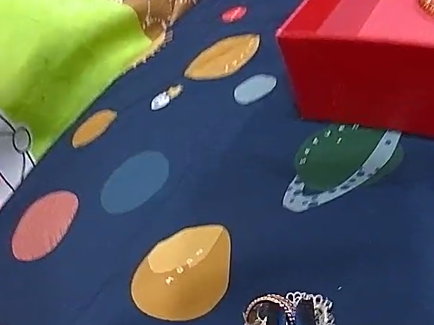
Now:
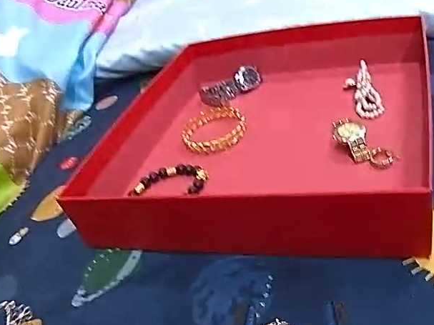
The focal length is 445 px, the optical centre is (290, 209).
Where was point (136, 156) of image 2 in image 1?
[363, 7]
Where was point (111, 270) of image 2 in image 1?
[350, 157]
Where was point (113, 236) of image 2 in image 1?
[362, 105]
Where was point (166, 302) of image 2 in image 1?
out of view
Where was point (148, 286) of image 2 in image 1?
[427, 191]
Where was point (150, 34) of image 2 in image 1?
out of view
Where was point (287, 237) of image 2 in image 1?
out of view
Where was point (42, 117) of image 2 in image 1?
out of view
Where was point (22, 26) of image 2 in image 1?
out of view
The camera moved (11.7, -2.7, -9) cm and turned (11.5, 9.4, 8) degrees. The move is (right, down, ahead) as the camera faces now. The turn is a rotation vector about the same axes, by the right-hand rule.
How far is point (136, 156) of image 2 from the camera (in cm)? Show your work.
In image 1: (363, 7)
Lens distortion: too large to triangulate
Depth by eye ≈ 36.0 cm
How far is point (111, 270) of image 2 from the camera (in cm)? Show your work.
In image 1: (350, 157)
Lens distortion: too large to triangulate
Depth by eye ≈ 28.6 cm
